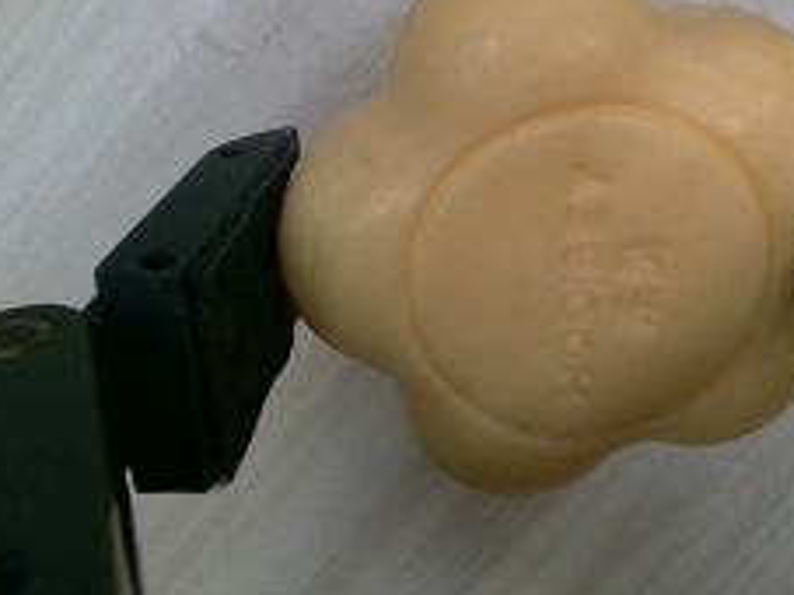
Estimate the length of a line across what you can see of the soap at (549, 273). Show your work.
Actual span ≈ 5.9 cm
Edges: (426, 446), (738, 11)
Span in the image = √((738 − 426)² + (446 − 11)²) = 535 px
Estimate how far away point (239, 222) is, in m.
0.080
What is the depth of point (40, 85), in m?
0.136
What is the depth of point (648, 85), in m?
0.076
